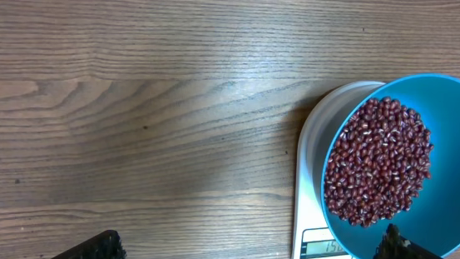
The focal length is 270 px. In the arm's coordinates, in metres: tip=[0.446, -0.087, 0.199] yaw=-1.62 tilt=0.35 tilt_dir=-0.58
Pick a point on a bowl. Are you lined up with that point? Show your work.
Bowl: pixel (446, 216)
Going straight down, the gripper lands at: (219, 152)
Gap right in the picture ≈ 0.216 m
Gap up in the picture ≈ -0.053 m
Picture right, in the arm's axes = (cos(yaw), sin(yaw)) = (cos(-1.62), sin(-1.62)) = (-0.049, -0.999)
Picture up, in the arm's axes = (-sin(yaw), cos(yaw)) = (0.999, -0.049)
Move = gap right × picture right + gap up × picture up = 0.216 × (-0.049, -0.999) + (-0.053) × (0.999, -0.049) = (-0.064, -0.213) m
Target = tip + move = (0.446, -0.087) + (-0.064, -0.213) = (0.382, -0.300) m
Length of the move = √((-0.064)² + (-0.213)²) = 0.222 m
Lined up (within 0.02 m)? 0.222 ≥ 0.02, so no
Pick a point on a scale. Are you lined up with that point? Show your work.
Scale: pixel (318, 253)
Going straight down, the gripper lands at: (219, 152)
Gap right in the picture ≈ 0.113 m
Gap up in the picture ≈ -0.121 m
Picture right, in the arm's axes = (cos(yaw), sin(yaw)) = (cos(-1.62), sin(-1.62)) = (-0.049, -0.999)
Picture up, in the arm's axes = (-sin(yaw), cos(yaw)) = (0.999, -0.049)
Move = gap right × picture right + gap up × picture up = 0.113 × (-0.049, -0.999) + (-0.121) × (0.999, -0.049) = (-0.126, -0.107) m
Target = tip + move = (0.446, -0.087) + (-0.126, -0.107) = (0.320, -0.194) m
Length of the move = √((-0.126)² + (-0.107)²) = 0.165 m
Lined up (within 0.02 m)? 0.165 ≥ 0.02, so no
